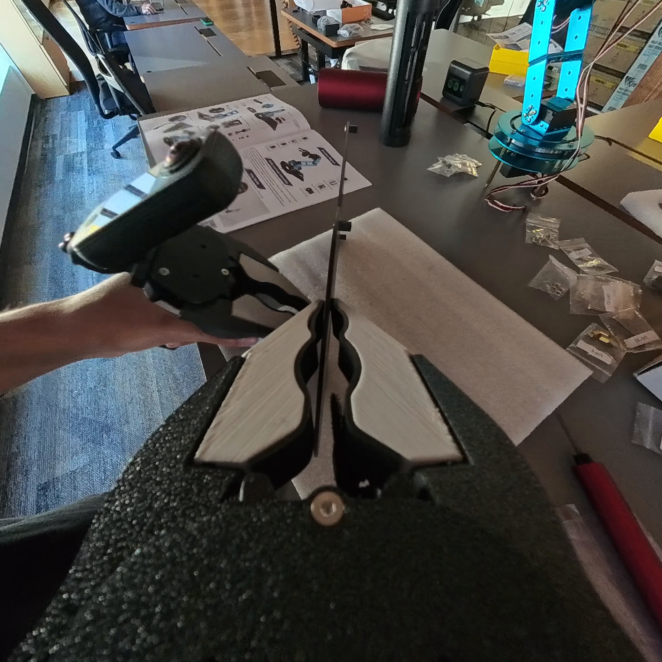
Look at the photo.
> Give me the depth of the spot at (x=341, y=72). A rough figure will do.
54cm
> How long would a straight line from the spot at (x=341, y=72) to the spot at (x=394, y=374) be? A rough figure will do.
69cm
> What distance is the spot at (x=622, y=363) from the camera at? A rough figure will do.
27cm
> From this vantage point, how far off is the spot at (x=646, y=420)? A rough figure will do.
24cm
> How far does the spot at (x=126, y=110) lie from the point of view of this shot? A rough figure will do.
223cm
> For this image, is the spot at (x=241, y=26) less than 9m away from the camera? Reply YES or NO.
YES
